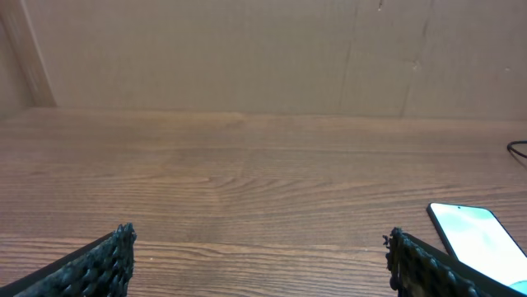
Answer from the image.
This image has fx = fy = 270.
To line up with the phone at 478,242, the gripper must shift right.
Along the gripper's pointing direction, the phone at 478,242 lies ahead of the fingertips by 151 millimetres.
